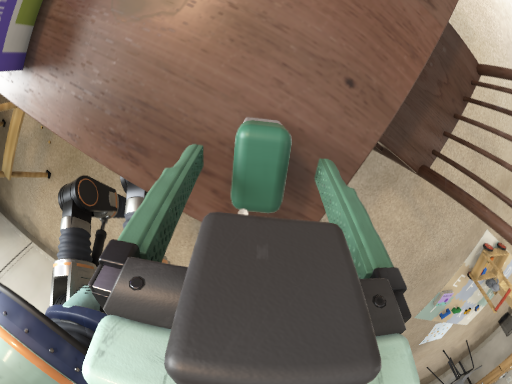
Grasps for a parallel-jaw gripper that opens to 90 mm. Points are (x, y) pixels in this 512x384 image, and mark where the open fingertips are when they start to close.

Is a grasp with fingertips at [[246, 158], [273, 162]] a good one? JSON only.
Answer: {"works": false, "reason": "too_narrow"}

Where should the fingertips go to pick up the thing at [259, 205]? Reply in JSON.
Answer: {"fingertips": [[220, 157], [298, 163]]}

